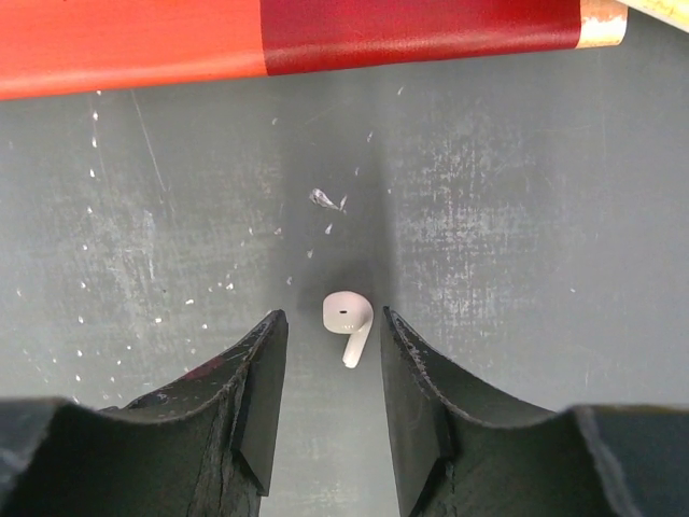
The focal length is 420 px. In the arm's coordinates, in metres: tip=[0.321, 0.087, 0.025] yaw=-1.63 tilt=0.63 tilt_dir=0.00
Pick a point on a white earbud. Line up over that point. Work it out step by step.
White earbud: at (348, 311)
Going straight down, the gripper lands at: (334, 316)
Error right in the picture ≈ 0.006 m
Error up in the picture ≈ 0.001 m
Picture right, in the arm's axes = (cos(yaw), sin(yaw)) = (cos(-1.63), sin(-1.63)) = (-0.059, -0.998)
Picture up, in the arm's axes = (-sin(yaw), cos(yaw)) = (0.998, -0.059)
Move = error right * picture right + error up * picture up = 0.006 * (-0.059, -0.998) + 0.001 * (0.998, -0.059) = (0.001, -0.006) m
Target = tip + move = (0.321, 0.087) + (0.001, -0.006) = (0.322, 0.081) m
Distance to move = sqrt(0.001^2 + (-0.006)^2) = 0.006 m
Lined up before the move (within 0.02 m)? 0.006 < 0.02, so yes
